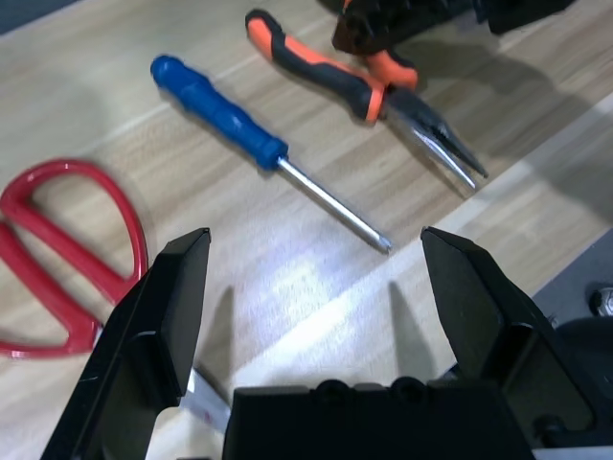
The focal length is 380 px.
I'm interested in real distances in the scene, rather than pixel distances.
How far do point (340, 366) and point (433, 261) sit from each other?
0.244 feet

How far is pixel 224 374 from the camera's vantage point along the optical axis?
0.558 feet

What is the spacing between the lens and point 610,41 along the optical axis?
243 mm

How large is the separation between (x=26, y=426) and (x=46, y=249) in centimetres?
7.9

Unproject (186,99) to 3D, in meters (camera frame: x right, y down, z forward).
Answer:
(-0.062, -0.070, 0.196)

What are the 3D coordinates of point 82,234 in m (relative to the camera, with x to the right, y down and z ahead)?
(-0.111, 0.001, 0.188)

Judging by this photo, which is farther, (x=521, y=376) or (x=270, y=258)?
(x=270, y=258)

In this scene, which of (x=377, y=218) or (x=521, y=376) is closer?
(x=521, y=376)

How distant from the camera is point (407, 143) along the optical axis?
0.690ft

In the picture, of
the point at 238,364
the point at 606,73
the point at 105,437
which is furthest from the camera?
the point at 606,73

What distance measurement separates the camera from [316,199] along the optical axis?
0.648ft

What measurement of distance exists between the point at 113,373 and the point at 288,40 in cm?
19.7

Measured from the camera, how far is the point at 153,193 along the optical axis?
0.196 m

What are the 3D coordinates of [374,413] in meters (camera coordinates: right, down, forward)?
(0.011, 0.028, 0.059)

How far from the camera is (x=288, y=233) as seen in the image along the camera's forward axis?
19.1 centimetres

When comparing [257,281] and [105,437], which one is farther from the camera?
[257,281]

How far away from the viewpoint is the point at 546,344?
0.077 m

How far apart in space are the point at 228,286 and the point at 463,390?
13.6cm

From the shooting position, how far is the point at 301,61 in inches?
8.25

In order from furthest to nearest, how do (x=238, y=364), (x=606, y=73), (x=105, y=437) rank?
(x=606, y=73), (x=238, y=364), (x=105, y=437)

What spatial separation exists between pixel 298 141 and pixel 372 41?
6.2 cm

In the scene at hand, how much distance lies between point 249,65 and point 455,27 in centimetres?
13.4

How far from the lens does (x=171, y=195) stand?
195 mm
